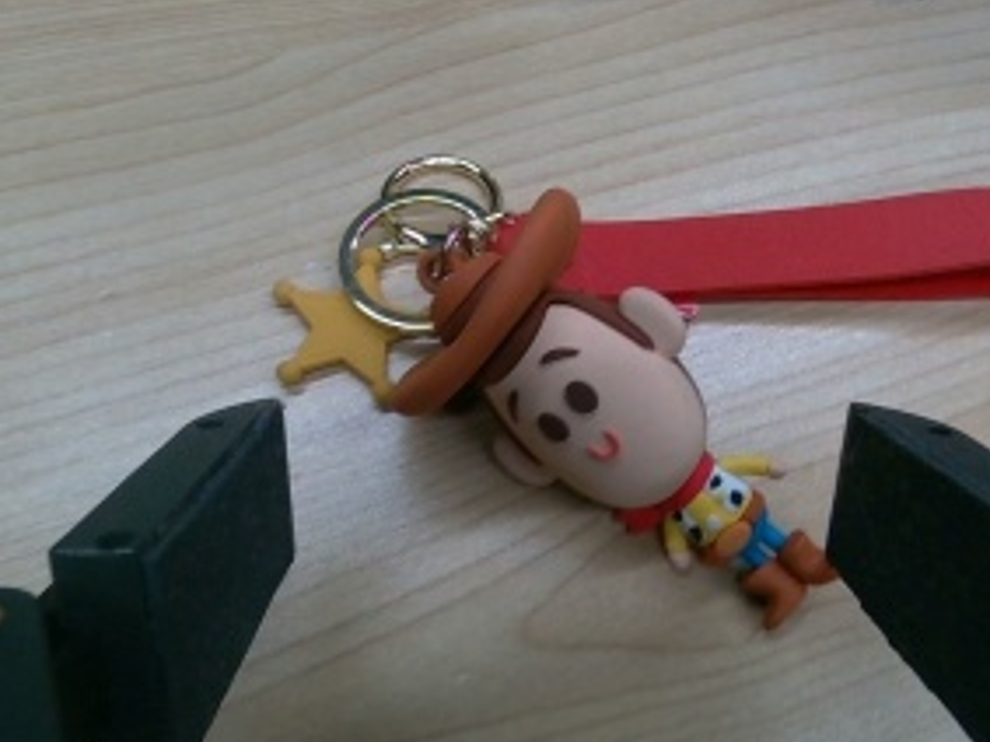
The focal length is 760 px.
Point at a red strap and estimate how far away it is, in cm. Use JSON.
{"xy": [956, 243], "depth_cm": 13.5}
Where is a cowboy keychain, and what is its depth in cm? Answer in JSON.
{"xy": [554, 323], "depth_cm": 11.2}
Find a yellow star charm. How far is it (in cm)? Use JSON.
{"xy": [348, 341], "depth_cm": 13.1}
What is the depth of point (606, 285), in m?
0.140
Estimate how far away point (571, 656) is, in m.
0.113
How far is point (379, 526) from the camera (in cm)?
12.0
